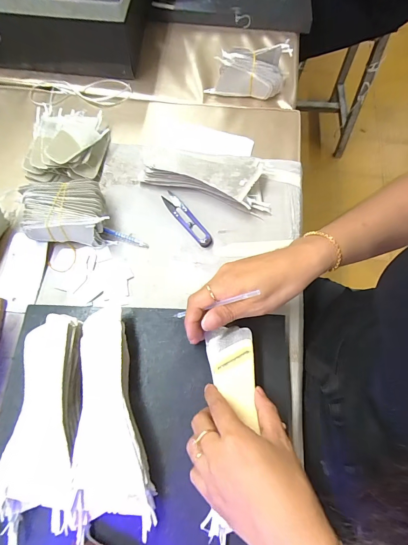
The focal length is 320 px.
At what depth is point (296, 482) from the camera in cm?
23.4

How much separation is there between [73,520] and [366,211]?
0.406 metres

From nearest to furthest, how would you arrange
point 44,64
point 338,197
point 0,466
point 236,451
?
point 236,451
point 0,466
point 44,64
point 338,197

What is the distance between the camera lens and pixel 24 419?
11.97 inches

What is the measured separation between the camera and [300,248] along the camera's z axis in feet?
1.035

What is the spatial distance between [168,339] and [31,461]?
0.552 feet

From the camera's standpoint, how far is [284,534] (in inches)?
8.39

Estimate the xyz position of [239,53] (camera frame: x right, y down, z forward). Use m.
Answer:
(0.055, -0.337, 0.488)

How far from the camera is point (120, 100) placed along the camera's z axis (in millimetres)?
519

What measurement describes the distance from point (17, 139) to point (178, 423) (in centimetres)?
46.8

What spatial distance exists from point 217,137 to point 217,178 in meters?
0.120

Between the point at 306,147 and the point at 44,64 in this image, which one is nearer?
the point at 44,64

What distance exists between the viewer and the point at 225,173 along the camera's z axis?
42.5 cm

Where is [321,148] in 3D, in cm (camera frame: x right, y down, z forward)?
(51.5, -54.1, 138.2)

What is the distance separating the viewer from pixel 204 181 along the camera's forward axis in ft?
1.373

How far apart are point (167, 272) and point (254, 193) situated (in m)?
0.158

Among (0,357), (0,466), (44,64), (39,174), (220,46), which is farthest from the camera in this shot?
(220,46)

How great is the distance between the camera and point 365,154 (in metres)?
1.420

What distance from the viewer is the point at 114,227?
0.435m

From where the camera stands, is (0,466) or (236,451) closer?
(236,451)

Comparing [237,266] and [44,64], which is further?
[44,64]

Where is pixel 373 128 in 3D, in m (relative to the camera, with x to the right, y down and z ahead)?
(0.775, -0.660, 1.450)

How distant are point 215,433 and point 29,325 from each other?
9.39 inches
